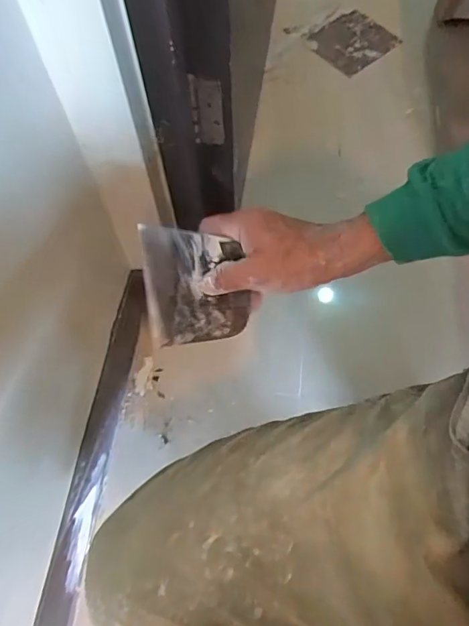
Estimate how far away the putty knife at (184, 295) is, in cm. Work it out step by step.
Edges: (177, 228), (177, 345)
Actual size parallel to the image plane ~ 11.2 cm
Size in the image = 345 - 228 = 117 px
Focal length ~ 470 px
Depth = focal length * actual size / size in the image = 470 * 11.2 / 117 = 45.0 cm
